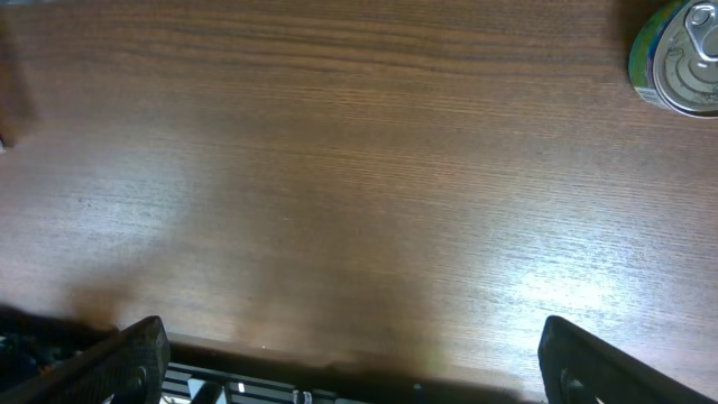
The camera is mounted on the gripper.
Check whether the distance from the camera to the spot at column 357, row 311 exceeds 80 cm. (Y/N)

N.

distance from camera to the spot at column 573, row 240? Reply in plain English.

The spot at column 573, row 240 is at a depth of 29.6 cm.

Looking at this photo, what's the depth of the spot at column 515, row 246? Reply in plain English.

From where the picture was taken, the spot at column 515, row 246 is about 30.7 cm away.

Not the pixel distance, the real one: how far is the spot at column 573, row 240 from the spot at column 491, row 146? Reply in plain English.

The distance from the spot at column 573, row 240 to the spot at column 491, row 146 is 10.6 cm.

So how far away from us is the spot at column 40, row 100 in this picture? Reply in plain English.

The spot at column 40, row 100 has a depth from the camera of 33.9 cm.

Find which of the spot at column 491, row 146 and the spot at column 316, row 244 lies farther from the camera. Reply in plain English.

Of the spot at column 491, row 146 and the spot at column 316, row 244, the one with the larger depth is the spot at column 316, row 244.

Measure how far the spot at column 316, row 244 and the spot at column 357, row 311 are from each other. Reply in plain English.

Taking depth into account, the spot at column 316, row 244 and the spot at column 357, row 311 are 8.2 cm apart.

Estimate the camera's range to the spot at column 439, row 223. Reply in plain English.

The spot at column 439, row 223 lies at roughly 31.2 cm from the camera.

